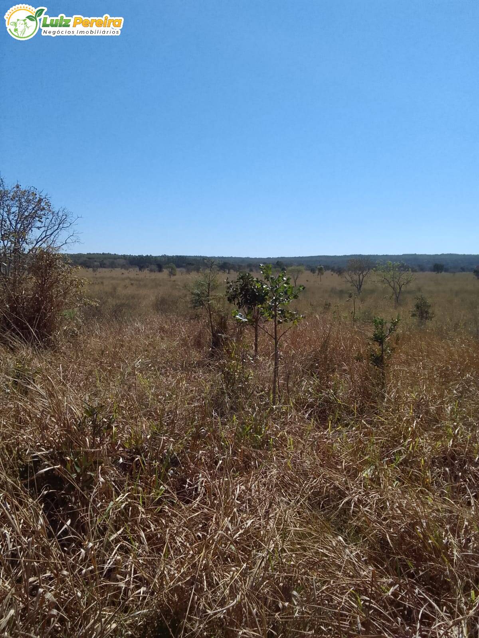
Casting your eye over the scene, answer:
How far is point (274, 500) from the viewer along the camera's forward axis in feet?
7.82

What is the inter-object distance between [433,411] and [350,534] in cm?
184

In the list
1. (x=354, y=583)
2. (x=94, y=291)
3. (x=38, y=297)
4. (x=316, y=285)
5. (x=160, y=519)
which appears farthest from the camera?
(x=316, y=285)

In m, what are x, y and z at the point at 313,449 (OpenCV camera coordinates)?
(0.60, 1.06, 2.98)

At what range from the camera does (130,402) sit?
3248mm

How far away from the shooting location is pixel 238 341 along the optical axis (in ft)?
18.0

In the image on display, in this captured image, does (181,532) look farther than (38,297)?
No

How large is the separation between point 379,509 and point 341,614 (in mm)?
794

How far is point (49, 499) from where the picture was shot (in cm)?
218

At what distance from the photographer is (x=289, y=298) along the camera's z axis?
445 cm

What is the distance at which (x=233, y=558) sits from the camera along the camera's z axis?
6.37 ft

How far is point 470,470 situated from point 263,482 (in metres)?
1.57

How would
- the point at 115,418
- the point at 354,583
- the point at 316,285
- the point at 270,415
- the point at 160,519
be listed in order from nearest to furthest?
the point at 354,583 < the point at 160,519 < the point at 115,418 < the point at 270,415 < the point at 316,285

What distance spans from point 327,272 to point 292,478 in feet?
172

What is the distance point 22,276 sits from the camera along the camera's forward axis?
6.22 metres

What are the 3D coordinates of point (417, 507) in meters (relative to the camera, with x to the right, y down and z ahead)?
(1.09, 1.16, 2.24)

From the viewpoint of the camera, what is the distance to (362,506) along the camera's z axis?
7.70 ft

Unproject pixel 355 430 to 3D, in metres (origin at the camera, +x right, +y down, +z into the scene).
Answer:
(1.06, 1.01, 3.33)

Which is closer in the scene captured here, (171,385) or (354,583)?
(354,583)

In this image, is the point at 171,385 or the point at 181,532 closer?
the point at 181,532

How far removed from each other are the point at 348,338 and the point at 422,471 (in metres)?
3.25

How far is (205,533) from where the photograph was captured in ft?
6.79

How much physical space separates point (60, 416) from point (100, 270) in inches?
1670
